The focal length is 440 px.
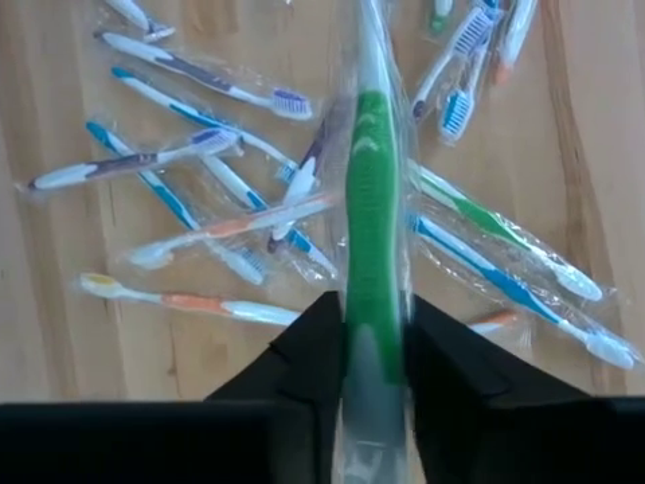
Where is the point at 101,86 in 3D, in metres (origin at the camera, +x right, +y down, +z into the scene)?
(-0.171, -0.120, 0.339)

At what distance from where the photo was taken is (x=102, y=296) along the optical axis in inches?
13.69

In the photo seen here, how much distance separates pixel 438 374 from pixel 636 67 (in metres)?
0.301

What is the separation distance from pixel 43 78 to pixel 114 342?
21.7 cm

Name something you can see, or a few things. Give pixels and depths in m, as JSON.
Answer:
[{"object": "green handle", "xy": [372, 289], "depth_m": 0.092}]

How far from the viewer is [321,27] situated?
30.7 cm

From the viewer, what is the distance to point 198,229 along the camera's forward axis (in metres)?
0.327

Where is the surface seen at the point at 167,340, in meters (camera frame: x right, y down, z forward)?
(-0.120, 0.077, 0.342)

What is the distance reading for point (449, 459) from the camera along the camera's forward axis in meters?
0.073

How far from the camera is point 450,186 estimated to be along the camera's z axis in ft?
0.963

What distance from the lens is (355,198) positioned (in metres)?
0.094

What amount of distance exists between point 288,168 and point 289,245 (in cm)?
5.4

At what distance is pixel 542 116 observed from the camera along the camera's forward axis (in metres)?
0.284

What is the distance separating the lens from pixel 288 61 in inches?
12.29

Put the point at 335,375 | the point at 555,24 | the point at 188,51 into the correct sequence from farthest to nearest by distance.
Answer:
the point at 188,51
the point at 555,24
the point at 335,375

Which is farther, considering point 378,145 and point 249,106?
point 249,106

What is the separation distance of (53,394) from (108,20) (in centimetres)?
30.2

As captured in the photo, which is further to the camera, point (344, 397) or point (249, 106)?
point (249, 106)
